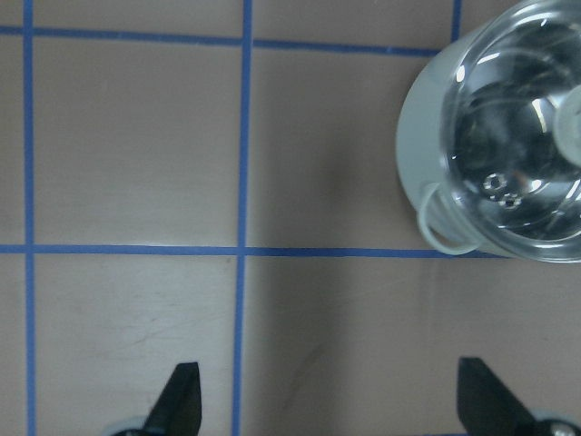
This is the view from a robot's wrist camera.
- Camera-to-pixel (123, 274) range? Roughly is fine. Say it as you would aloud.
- Forty-nine centimetres.
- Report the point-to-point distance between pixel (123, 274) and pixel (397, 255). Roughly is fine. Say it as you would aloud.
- Thirty-three centimetres.
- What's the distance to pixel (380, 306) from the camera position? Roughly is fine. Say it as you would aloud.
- Fifty-two centimetres.
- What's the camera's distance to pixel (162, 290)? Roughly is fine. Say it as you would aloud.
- Forty-nine centimetres.
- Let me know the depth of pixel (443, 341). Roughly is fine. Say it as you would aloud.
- Fifty-three centimetres.
